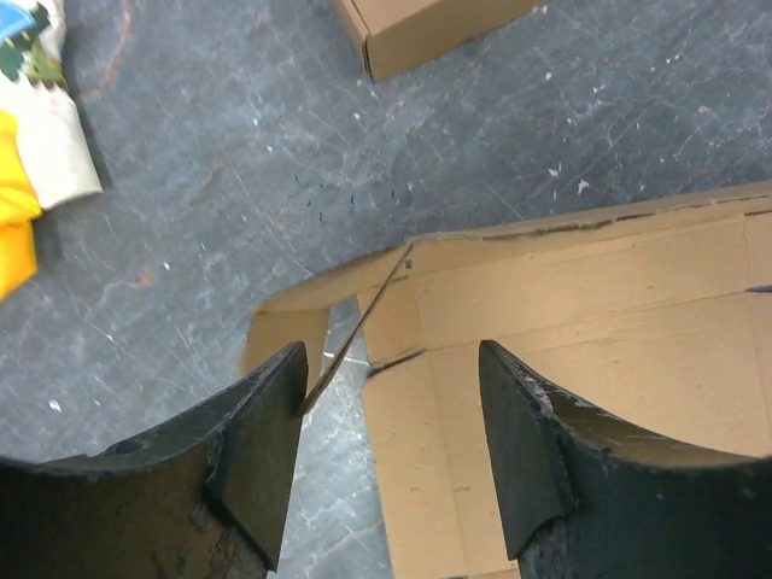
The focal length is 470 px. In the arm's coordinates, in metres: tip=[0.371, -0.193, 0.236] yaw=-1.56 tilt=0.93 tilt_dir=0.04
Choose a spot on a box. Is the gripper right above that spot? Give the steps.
Box: pixel (398, 35)
Spot straight below the gripper: (396, 327)
Error right in the picture ≈ 0.002 m
Error up in the picture ≈ 0.199 m
Picture right, in the arm's axes = (cos(yaw), sin(yaw)) = (cos(-1.56), sin(-1.56)) = (0.011, -1.000)
Picture up, in the arm's axes = (-sin(yaw), cos(yaw)) = (1.000, 0.011)
Move = error right * picture right + error up * picture up = 0.002 * (0.011, -1.000) + 0.199 * (1.000, 0.011) = (0.199, 0.000) m
Target = tip + move = (0.371, -0.193) + (0.199, 0.000) = (0.570, -0.193) m
Distance to move = sqrt(0.199^2 + 0.000^2) = 0.199 m
Lined up (within 0.02 m)? 0.199 >= 0.02, so no
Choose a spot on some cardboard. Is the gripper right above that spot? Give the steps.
Cardboard: pixel (625, 304)
Spot straight below the gripper: (396, 327)
Error right in the picture ≈ 0.175 m
Error up in the picture ≈ 0.017 m
Picture right, in the arm's axes = (cos(yaw), sin(yaw)) = (cos(-1.56), sin(-1.56)) = (0.011, -1.000)
Picture up, in the arm's axes = (-sin(yaw), cos(yaw)) = (1.000, 0.011)
Move = error right * picture right + error up * picture up = 0.175 * (0.011, -1.000) + 0.017 * (1.000, 0.011) = (0.019, -0.175) m
Target = tip + move = (0.371, -0.193) + (0.019, -0.175) = (0.390, -0.368) m
Distance to move = sqrt(0.019^2 + (-0.175)^2) = 0.176 m
Lined up (within 0.02 m)? 0.176 >= 0.02, so no
